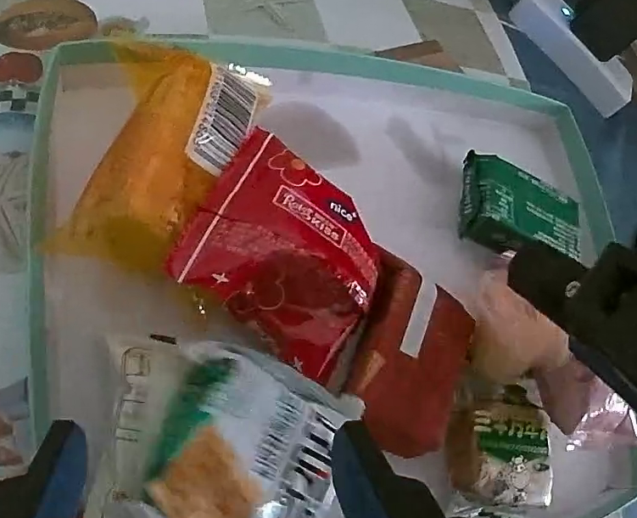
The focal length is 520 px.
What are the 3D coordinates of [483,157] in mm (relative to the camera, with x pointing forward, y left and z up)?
(255, -86, 52)

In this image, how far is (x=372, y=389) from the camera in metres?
0.18

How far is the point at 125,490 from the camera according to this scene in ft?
0.45

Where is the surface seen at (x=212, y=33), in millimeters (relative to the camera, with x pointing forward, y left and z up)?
(249, 50, 117)

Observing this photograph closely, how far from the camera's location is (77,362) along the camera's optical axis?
0.17 meters

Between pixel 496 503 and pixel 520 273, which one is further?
pixel 496 503

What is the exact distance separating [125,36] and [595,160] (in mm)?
322

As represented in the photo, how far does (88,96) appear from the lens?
0.20 meters

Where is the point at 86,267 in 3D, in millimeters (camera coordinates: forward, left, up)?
(185, 88, -3)

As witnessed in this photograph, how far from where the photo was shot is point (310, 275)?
0.17 metres

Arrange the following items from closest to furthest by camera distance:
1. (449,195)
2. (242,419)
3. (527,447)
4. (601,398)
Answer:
(242,419), (601,398), (527,447), (449,195)

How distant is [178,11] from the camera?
0.809ft

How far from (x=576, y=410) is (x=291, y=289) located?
0.13 metres

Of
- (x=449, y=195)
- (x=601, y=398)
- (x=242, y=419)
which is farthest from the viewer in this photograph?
(x=449, y=195)

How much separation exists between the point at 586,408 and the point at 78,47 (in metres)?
0.26

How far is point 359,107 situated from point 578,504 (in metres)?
0.24

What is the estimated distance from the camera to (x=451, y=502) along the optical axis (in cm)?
20.8

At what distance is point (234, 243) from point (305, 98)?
118mm

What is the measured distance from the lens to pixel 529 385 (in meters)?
0.22

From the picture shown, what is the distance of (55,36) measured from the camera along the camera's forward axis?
0.709 feet

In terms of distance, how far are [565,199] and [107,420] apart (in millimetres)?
252

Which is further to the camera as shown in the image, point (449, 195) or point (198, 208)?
point (449, 195)

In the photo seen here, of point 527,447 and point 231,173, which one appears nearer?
point 231,173
